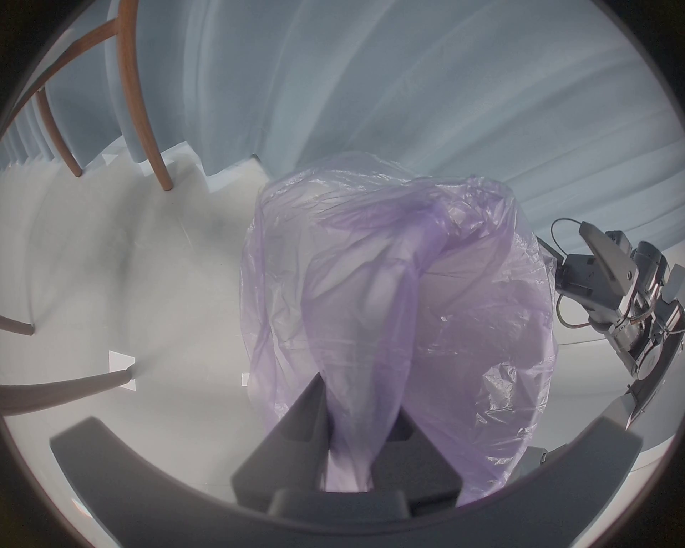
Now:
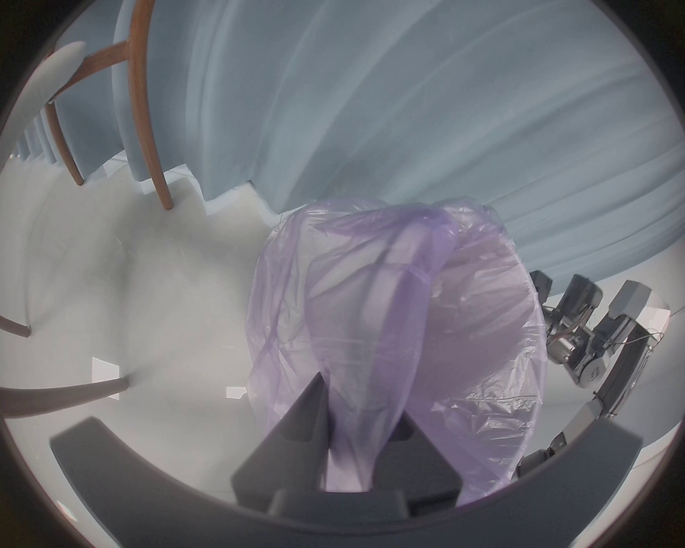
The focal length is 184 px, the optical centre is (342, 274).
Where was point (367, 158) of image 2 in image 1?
[382, 124]
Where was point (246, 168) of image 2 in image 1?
[250, 140]
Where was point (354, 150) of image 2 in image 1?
[367, 115]
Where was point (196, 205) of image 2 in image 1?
[198, 183]
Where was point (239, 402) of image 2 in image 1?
[248, 391]
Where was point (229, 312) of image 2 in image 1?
[235, 296]
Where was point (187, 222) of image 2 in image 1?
[189, 202]
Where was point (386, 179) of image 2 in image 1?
[405, 145]
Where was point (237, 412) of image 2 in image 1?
[246, 403]
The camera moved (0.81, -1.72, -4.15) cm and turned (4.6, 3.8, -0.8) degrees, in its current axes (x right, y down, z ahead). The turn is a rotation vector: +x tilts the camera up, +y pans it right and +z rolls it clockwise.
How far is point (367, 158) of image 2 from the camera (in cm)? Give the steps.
Match in image 1: (382, 124)
Lens distortion: too large to triangulate
Estimated depth: about 39.6 cm
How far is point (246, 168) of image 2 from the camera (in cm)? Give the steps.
Match in image 1: (250, 140)
Lens distortion: too large to triangulate
Estimated depth: about 39.8 cm
